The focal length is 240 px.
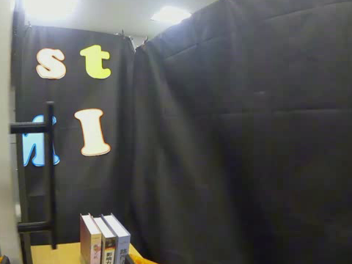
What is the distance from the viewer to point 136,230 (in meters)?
1.247

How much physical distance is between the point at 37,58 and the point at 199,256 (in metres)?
1.441

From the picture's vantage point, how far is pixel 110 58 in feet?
4.715

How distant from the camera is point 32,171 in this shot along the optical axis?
1012mm

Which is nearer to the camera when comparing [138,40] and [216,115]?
[216,115]

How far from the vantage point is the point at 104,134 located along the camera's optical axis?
1.291 m

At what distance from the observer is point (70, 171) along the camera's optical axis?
3.718 feet

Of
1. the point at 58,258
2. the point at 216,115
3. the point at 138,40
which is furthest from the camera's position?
the point at 138,40

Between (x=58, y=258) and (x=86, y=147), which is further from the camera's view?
(x=86, y=147)

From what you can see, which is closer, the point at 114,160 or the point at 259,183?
the point at 259,183

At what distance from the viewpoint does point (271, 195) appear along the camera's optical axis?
2.578 ft

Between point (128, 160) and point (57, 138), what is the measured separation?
1.417 ft

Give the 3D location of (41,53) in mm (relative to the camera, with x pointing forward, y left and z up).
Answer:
(1160, 713, 549)

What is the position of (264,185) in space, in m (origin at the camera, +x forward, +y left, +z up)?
(0.810, -0.337, -0.197)

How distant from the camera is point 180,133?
1.169 meters

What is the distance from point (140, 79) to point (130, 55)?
0.796ft

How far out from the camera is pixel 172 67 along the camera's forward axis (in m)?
1.234

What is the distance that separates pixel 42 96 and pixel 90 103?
27.7cm

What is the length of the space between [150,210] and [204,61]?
881 millimetres

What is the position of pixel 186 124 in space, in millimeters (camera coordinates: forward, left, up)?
(1160, -53, 42)

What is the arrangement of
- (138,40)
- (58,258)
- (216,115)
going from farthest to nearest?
(138,40) > (216,115) > (58,258)

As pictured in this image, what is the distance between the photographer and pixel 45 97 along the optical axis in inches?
44.37

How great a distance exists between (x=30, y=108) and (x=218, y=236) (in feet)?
3.756
